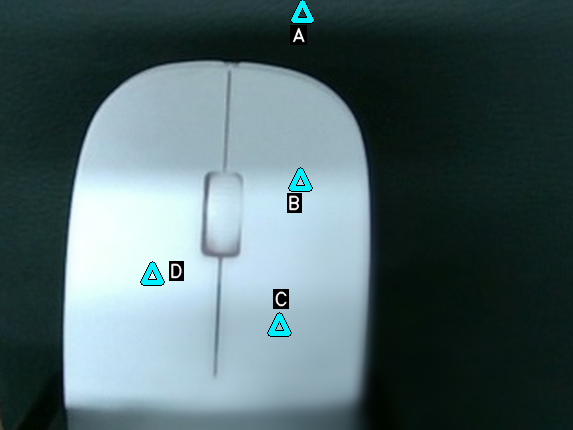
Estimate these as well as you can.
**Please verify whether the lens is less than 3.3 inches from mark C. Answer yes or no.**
No

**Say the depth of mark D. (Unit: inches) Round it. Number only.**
5

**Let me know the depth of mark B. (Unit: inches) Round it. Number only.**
5

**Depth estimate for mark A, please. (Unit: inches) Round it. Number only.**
6

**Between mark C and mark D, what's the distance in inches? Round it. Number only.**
1

